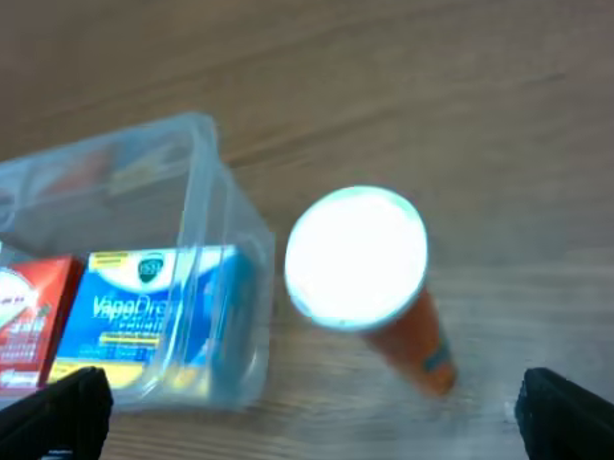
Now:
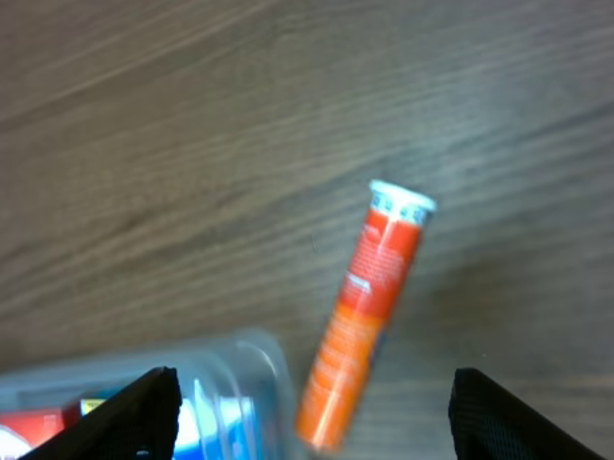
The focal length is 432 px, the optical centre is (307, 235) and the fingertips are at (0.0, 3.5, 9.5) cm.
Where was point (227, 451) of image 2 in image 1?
[193, 290]
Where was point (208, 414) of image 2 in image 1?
[186, 259]
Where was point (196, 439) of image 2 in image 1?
[169, 281]
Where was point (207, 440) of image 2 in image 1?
[177, 282]
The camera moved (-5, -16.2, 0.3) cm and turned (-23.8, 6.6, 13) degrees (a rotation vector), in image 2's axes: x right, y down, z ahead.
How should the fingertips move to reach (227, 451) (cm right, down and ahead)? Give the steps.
In image 1: (193, 290)
Lens distortion: small
With the camera's turn undone = (193, 290) rotated by (23.8, -6.6, -13) degrees = (130, 139)
Disparity in y = 139 − 451 = -312 px
Pixels from centre = 139 − 235 = -96 px
Depth = (focal length × move down − pixels from centre × move ahead) / disparity = (432 × (-16.2) − (-96) × 0.3) / (-312) = (-6998.4 − (-28.8)) / (-312) = -6969.6 / (-312) = 22.3 cm
Right of the camera = (x − centre x) × depth / focal length = (227 − 307) × 22.3 / 432 = -4.1 cm
Down from the camera = (y − centre y) × depth / focal length = (451 − 235) × 22.3 / 432 = 11.2 cm
Offset = (right, down, depth) − fingertips = (-4.1, 11.2, 22.3) − (0.0, 3.5, 9.5) = (-4.1, 7.7, 12.8) cm
Would the fingertips close on that exact spot? no
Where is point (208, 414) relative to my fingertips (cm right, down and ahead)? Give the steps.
In image 1: (186, 259)
Lens distortion: small
With the camera's turn undone = (186, 259) rotated by (23.8, -6.6, -13) degrees = (110, 108)
Disparity in y = 108 − 414 = -306 px
Pixels from centre = 108 − 235 = -127 px
Depth = (focal length × move down − pixels from centre × move ahead) / disparity = (432 × (-16.2) − (-127) × 0.3) / (-306) = (-6998.4 − (-38.1)) / (-306) = -6960.3 / (-306) = 22.7 cm
Right of the camera = (x − centre x) × depth / focal length = (208 − 307) × 22.7 / 432 = -5.2 cm
Down from the camera = (y − centre y) × depth / focal length = (414 − 235) × 22.7 / 432 = 9.4 cm
Offset = (right, down, depth) − fingertips = (-5.2, 9.4, 22.7) − (0.0, 3.5, 9.5) = (-5.2, 5.9, 13.2) cm
Would the fingertips close on that exact spot? no
